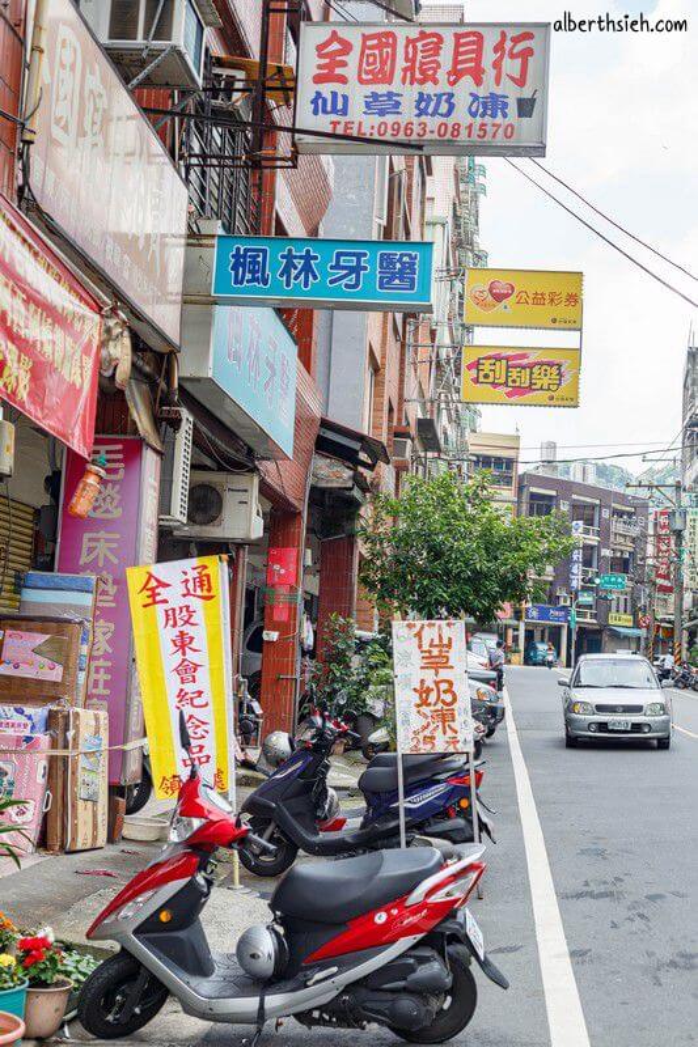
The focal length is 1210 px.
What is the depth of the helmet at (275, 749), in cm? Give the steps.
Edge pixels: (276, 730), (276, 767)
True span ≈ 31.4 cm
Span in pixels = 767 − 730 = 37 px
Distance = focal length × true span / span in pixels = 1210 × 31.4 / 37 = 1026.9 cm
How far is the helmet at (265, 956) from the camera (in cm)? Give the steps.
Edge pixels: (260, 924), (260, 981)
True span ≈ 24.9 cm
Span in pixels = 981 − 924 = 57 px
Distance = focal length × true span / span in pixels = 1210 × 24.9 / 57 = 528.6 cm
